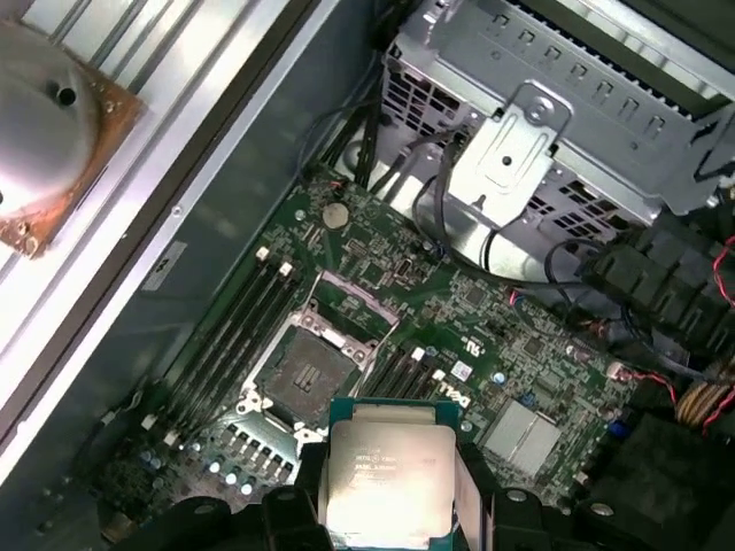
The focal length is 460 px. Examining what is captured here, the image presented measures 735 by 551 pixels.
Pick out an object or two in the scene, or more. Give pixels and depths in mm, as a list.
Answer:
- cpu (385, 480): 153 mm

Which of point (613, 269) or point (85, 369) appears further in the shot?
point (613, 269)

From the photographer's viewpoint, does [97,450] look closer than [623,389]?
Yes

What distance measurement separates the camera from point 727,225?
0.844 ft

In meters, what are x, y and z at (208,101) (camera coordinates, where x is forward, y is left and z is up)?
(0.378, 0.131, 0.149)

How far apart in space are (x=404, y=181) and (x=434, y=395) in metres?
0.169

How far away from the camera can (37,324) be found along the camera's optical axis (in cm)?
36.7

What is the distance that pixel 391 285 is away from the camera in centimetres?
35.0

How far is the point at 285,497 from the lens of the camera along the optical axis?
0.105m

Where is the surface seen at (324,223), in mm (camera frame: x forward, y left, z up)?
(350, 31, 44)

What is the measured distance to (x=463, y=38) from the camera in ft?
0.906

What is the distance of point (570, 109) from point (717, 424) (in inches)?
8.67

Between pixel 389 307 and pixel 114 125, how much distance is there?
0.875ft

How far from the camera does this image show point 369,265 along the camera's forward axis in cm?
35.0

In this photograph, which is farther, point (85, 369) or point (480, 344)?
point (480, 344)

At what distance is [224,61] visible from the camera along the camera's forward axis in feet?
1.248

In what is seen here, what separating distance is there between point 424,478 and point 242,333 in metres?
0.222

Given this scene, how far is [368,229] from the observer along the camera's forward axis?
1.154 ft
